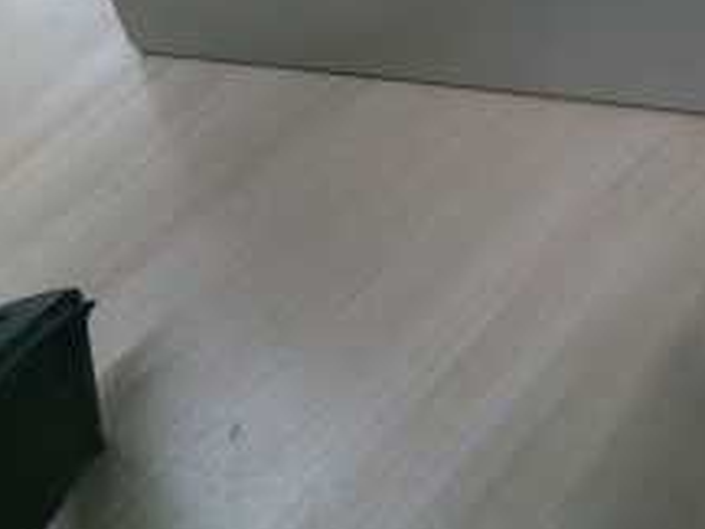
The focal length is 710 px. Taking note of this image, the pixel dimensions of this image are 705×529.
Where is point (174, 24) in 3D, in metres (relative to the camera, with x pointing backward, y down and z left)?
(-0.123, -0.041, 0.031)

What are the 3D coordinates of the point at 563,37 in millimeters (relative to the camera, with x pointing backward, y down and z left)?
(-111, -36, -33)

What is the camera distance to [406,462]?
0.10 meters

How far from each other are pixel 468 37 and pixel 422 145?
0.062 ft

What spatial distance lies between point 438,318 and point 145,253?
0.154ft

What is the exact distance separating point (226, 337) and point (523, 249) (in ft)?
0.16

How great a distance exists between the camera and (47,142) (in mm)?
123

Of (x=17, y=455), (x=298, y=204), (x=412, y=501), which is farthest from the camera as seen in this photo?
(x=298, y=204)

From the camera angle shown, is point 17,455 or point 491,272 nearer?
point 17,455

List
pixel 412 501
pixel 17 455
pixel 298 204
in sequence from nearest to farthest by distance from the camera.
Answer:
pixel 17 455 < pixel 412 501 < pixel 298 204

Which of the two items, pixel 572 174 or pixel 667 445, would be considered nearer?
pixel 667 445

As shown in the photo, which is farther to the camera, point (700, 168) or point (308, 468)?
point (700, 168)

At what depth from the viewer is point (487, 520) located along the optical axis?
93 millimetres

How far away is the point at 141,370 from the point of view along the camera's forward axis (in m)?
0.10

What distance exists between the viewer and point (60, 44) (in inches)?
5.22

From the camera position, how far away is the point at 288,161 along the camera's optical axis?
120mm

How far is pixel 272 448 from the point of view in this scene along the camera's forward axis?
9.8 cm

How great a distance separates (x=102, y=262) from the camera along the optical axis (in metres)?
0.11

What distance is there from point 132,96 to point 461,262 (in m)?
0.07

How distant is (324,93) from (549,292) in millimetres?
53

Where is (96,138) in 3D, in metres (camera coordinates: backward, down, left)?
(-0.123, -0.022, 0.044)

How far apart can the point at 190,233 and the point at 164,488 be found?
0.04 meters

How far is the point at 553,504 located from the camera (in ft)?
0.31
